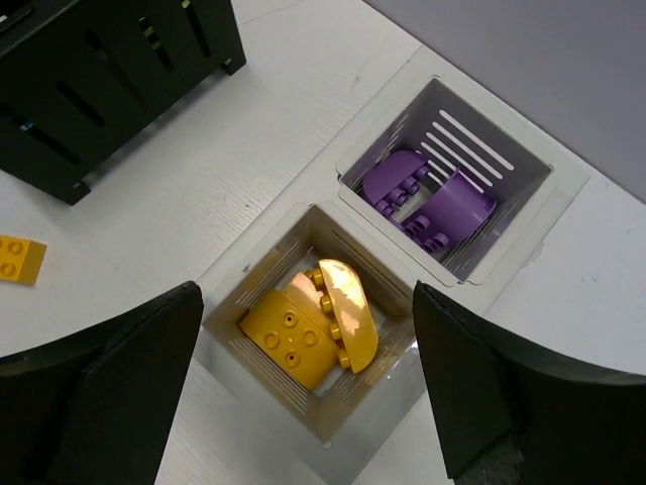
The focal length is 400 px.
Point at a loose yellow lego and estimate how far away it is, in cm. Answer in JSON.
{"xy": [18, 258], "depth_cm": 28.5}
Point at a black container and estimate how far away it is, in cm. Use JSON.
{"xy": [111, 71], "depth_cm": 24.7}
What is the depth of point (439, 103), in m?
0.21
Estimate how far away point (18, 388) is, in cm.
6.0
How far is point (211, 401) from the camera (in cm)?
28.7
